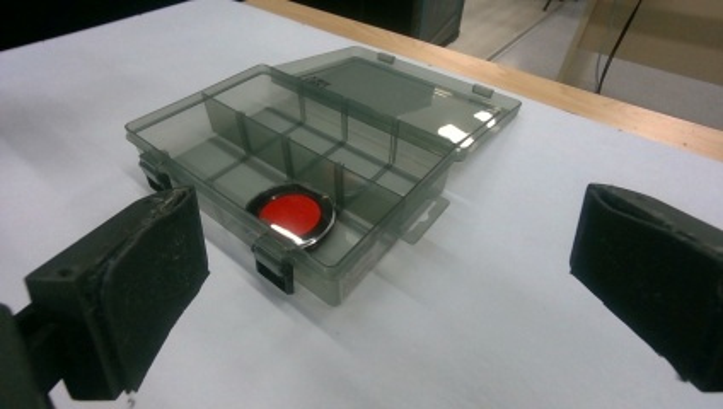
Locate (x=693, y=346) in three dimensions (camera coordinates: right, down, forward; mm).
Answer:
(56, 24, 63)

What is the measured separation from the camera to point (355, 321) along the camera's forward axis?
203mm

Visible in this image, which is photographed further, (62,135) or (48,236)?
(62,135)

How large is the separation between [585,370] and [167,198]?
20.2 centimetres

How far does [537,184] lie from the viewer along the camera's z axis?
0.28m

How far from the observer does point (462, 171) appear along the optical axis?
295 millimetres

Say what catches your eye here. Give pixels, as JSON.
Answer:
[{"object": "smoky clear compartment box", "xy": [183, 132]}]

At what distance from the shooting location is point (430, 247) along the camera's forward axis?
0.24 m

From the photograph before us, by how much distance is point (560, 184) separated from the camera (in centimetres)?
28.3

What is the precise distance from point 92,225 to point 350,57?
0.30 meters

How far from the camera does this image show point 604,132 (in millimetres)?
335

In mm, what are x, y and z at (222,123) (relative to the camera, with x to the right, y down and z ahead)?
(-112, -66, 301)

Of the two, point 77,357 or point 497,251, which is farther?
point 497,251

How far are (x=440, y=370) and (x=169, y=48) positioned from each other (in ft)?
1.58

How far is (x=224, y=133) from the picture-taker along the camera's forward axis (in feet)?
1.02

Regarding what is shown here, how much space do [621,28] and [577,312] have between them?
140.6cm

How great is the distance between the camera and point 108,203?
26.5 cm

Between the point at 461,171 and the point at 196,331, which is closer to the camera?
the point at 196,331
